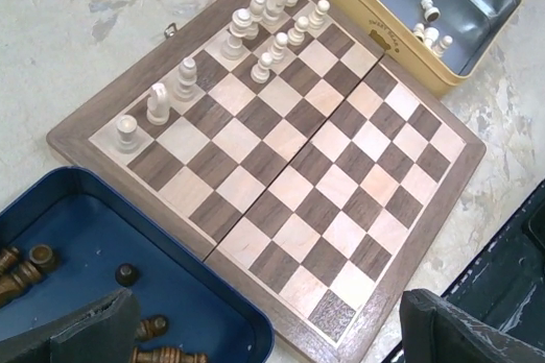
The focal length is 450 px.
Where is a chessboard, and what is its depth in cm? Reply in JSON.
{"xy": [302, 171], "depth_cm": 37.7}
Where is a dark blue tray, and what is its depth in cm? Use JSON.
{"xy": [71, 214], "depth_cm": 32.4}
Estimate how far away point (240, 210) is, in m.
0.349
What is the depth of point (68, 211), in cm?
32.4
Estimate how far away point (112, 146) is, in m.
0.328
